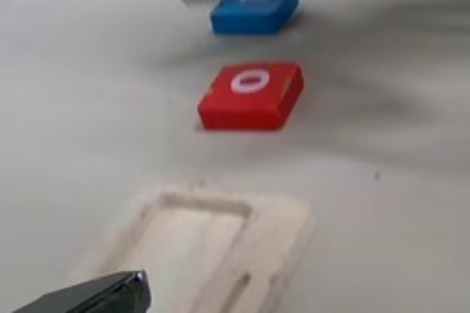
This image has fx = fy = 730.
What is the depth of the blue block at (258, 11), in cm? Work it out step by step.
Real span ≈ 3.6 cm
Edge pixels: (211, 20), (299, 4)
Span in the image = √((299 − 211)² + (20 − 4)²) = 89 px
Depth = focal length × real span ÷ span in the image = 730 × 3.6 ÷ 89 = 29.5 cm
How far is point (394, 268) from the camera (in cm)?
18.8
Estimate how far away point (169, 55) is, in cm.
29.2
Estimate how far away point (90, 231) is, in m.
0.22
